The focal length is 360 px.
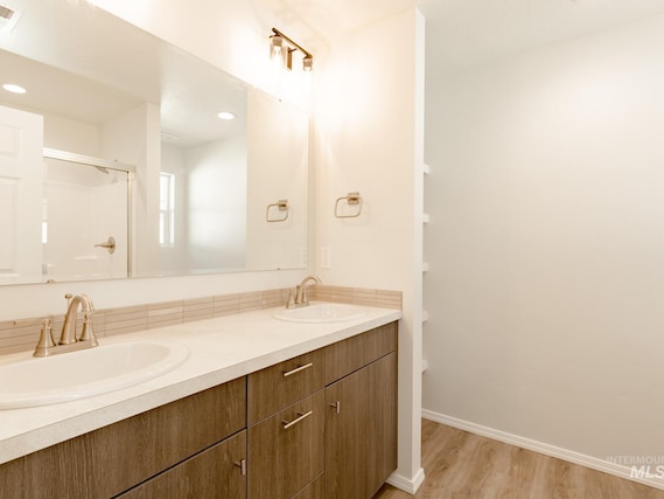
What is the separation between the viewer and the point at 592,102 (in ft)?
6.83

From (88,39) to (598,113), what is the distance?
250 centimetres

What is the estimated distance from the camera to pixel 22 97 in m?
1.07

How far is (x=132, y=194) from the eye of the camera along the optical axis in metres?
1.34

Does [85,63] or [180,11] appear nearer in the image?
[85,63]

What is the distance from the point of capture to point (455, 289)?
2.51 meters

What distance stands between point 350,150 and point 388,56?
0.52 metres

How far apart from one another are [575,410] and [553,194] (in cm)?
127

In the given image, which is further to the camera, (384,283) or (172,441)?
(384,283)

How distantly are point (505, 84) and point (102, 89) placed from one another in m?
2.28

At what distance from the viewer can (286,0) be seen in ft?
5.97

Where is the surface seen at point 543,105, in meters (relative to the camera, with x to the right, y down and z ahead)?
(1.28, -0.87, 2.22)

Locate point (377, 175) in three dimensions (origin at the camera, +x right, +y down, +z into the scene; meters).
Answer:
(0.25, -0.40, 1.96)

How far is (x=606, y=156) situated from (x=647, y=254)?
57cm

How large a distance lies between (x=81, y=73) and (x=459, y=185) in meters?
2.18

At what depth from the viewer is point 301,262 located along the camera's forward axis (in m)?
2.14

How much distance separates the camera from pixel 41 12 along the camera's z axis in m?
1.12

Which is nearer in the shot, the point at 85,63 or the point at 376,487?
the point at 85,63

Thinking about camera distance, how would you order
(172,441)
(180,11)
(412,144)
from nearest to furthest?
(172,441) → (180,11) → (412,144)

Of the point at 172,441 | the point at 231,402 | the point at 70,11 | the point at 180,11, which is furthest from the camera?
the point at 180,11

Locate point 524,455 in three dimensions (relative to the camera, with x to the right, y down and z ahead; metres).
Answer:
(1.14, 1.22, 2.16)

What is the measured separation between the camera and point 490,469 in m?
2.01

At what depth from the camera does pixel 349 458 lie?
147 cm
